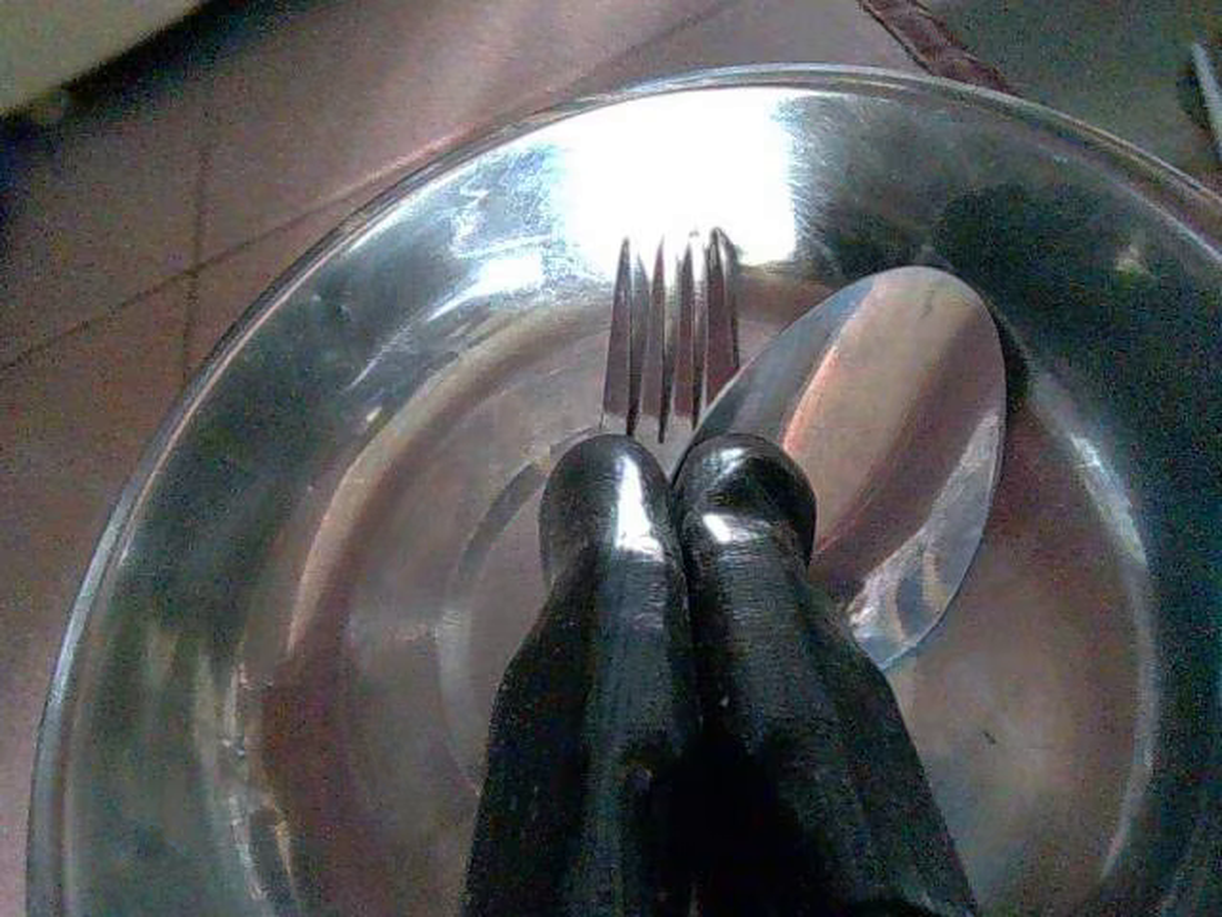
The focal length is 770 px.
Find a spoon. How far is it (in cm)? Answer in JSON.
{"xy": [888, 432], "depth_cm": 10.9}
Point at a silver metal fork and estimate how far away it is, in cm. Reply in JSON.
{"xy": [671, 337], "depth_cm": 14.2}
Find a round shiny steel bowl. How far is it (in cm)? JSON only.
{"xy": [289, 480], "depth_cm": 14.6}
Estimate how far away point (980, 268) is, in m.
0.12
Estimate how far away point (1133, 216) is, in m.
0.10
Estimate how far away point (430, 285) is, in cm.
15.1
